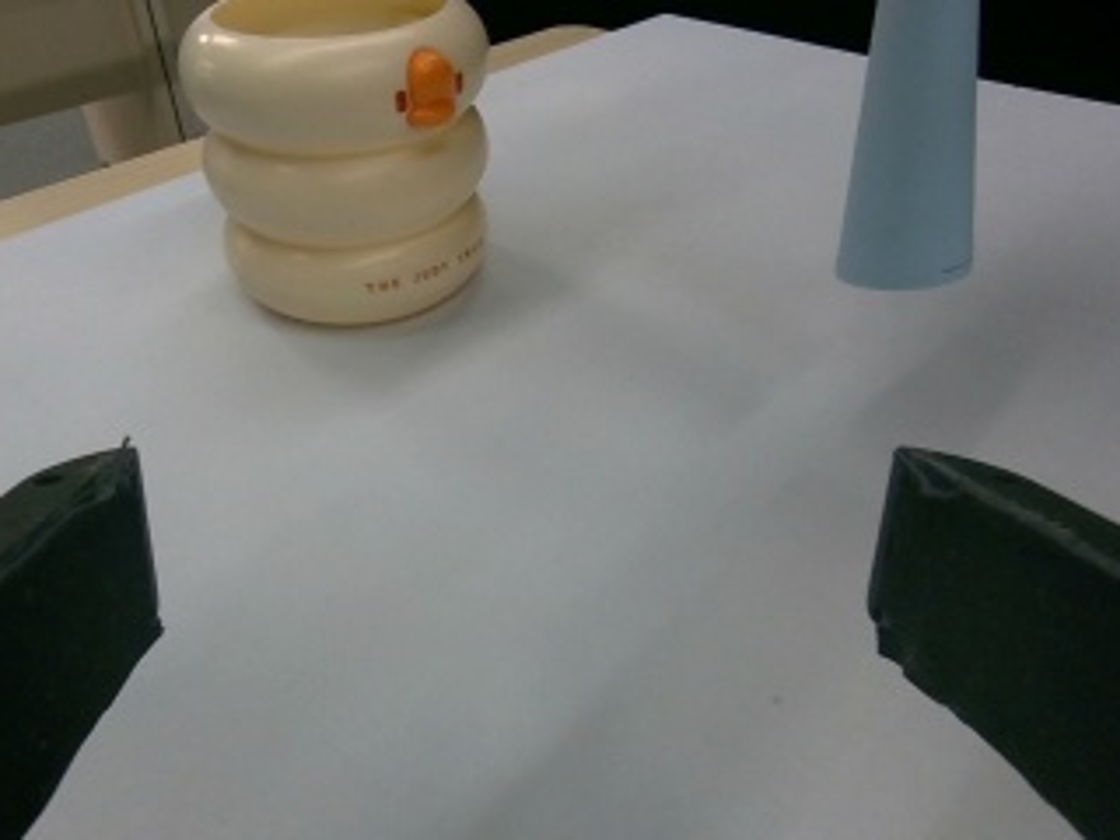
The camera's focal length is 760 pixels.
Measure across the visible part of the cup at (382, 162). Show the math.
True size ≈ 9.7 cm
Edge pixels: (204, 162), (484, 162)
Size in the image = 484 - 204 = 280 px
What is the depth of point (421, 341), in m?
0.28
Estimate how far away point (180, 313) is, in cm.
30.3
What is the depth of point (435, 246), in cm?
27.0
